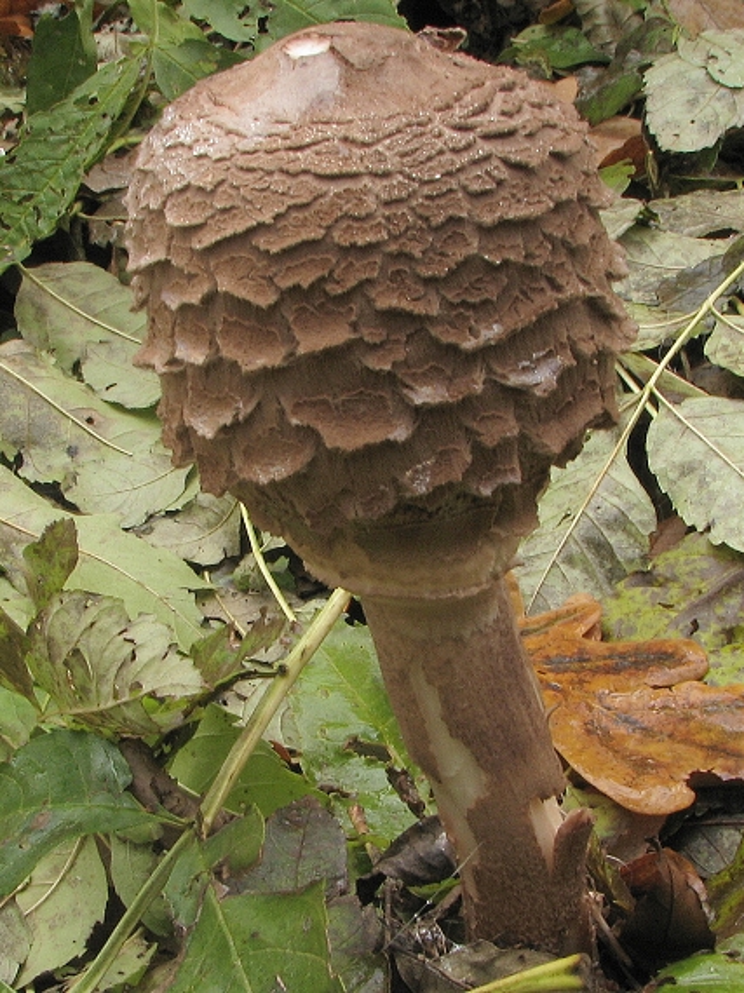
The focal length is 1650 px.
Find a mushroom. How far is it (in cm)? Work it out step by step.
Pixel: (394, 385)
Endpoints: (311, 30), (534, 943)
Size in pixels = sqrt((534 - 311)**2 + (943 - 30)**2) = 940 px
Actual size ~ 12.7 cm
Depth = focal length * actual size / size in pixels = 1650 * 12.7 / 940 = 22.3 cm
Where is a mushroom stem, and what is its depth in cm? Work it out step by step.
Pixel: (486, 763)
Endpoints: (427, 600), (556, 952)
Size in pixels = sqrt((556 - 427)**2 + (952 - 600)**2) = 375 px
Actual size ~ 6.0 cm
Depth = focal length * actual size / size in pixels = 1650 * 6.0 / 375 = 26.4 cm
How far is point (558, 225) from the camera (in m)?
0.223
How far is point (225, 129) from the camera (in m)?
0.223
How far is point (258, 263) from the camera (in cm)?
21.6
